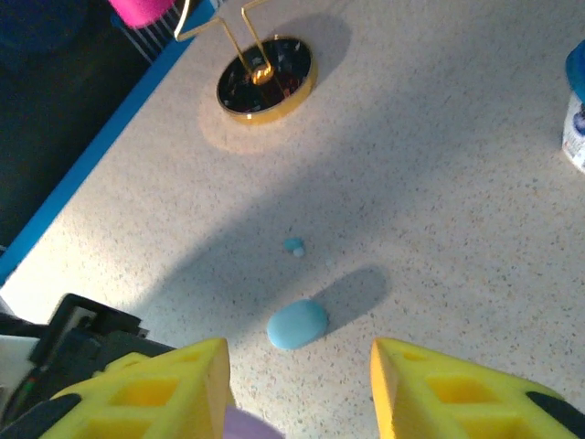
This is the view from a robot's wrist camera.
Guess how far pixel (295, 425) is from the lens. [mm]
Roughly 331 millimetres.
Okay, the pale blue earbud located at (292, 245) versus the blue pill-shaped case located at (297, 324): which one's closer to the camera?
The blue pill-shaped case.
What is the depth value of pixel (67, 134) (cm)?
Roughly 62.5 centimetres.
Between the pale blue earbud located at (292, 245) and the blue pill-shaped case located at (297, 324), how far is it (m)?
Roughly 0.090 metres.
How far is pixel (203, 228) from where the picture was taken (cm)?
Roughly 46.9 centimetres.
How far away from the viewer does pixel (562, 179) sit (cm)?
Roughly 33.9 centimetres.
